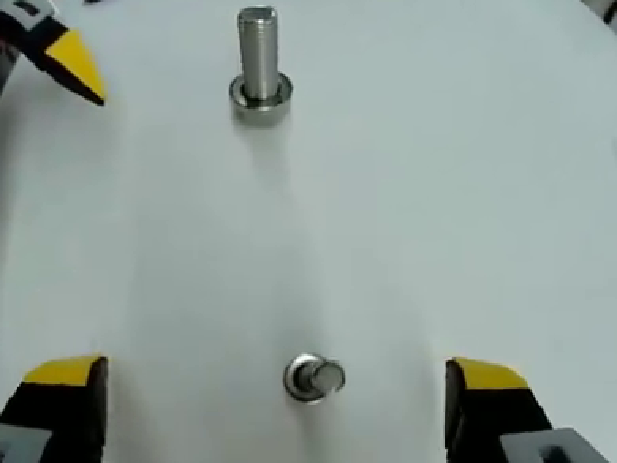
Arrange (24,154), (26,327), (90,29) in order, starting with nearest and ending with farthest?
(26,327) < (24,154) < (90,29)

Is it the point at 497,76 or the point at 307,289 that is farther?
the point at 497,76

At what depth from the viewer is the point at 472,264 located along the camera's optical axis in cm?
16.1

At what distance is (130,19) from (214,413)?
0.325m

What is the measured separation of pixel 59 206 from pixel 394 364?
0.194 m

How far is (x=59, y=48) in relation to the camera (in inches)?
4.65

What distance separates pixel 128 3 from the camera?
0.252m

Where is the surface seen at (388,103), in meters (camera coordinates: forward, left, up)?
(0.203, -0.054, 0.082)

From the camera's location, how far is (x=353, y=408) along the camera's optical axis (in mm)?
128

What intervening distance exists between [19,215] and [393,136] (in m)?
0.233

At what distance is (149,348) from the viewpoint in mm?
129

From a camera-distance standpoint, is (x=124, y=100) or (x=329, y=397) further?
(x=124, y=100)

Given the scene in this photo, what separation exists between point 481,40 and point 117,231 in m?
0.352

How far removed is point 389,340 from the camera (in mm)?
142

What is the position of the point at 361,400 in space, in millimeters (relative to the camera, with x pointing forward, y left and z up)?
(129, -24, -72)

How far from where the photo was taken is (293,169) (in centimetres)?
17.4

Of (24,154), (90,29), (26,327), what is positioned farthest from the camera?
(90,29)

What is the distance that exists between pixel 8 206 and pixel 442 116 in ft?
0.954

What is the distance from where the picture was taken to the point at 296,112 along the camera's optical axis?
19.2 centimetres

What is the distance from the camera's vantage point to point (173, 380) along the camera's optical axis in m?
0.125

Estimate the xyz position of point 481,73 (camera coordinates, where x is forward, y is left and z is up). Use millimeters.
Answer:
(235, -152, 130)

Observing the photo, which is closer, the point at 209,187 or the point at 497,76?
the point at 209,187

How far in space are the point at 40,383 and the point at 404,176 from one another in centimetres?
18.9
